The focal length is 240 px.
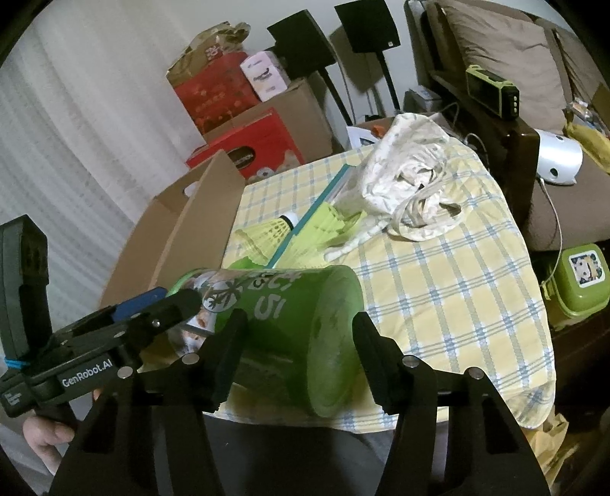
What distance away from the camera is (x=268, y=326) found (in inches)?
4.26

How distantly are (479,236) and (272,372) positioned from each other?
0.22 m

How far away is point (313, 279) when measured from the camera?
11.3 cm

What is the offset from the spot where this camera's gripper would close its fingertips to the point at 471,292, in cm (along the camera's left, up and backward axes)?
(-14.2, 0.3, -2.6)

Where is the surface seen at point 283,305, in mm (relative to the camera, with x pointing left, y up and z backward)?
(8, -26, -109)

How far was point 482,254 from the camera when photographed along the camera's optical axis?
6.56 inches

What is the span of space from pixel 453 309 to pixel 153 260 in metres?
0.45

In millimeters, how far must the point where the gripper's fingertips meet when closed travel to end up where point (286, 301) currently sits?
24

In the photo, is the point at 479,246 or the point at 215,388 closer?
the point at 215,388

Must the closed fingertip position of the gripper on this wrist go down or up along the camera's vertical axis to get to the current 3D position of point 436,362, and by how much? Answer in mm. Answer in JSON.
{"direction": "down", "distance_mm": 47}

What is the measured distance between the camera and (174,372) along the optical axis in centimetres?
6.7

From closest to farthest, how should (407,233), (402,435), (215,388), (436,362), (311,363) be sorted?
(402,435)
(215,388)
(311,363)
(436,362)
(407,233)

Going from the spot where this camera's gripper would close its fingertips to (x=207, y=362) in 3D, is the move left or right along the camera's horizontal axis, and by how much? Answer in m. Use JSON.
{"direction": "left", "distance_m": 0.037}

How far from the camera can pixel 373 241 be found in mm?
229

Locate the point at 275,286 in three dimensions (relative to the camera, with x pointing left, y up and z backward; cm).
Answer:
(1.3, -1.8, -11.9)

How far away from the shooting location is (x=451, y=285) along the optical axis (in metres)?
0.17

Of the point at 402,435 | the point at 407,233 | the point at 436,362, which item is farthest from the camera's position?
the point at 407,233

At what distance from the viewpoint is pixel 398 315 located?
0.18 m

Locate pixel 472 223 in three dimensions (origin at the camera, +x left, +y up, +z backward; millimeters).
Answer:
(-175, 29, -189)

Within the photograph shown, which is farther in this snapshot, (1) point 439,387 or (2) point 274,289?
(2) point 274,289

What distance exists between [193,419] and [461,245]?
0.23 m

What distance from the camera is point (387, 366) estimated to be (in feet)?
0.25

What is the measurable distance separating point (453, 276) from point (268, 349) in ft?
0.54

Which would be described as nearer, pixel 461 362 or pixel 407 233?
pixel 461 362

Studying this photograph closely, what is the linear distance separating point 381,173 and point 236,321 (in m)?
0.21

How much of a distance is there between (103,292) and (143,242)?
0.12m

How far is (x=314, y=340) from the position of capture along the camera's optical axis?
3.99 inches
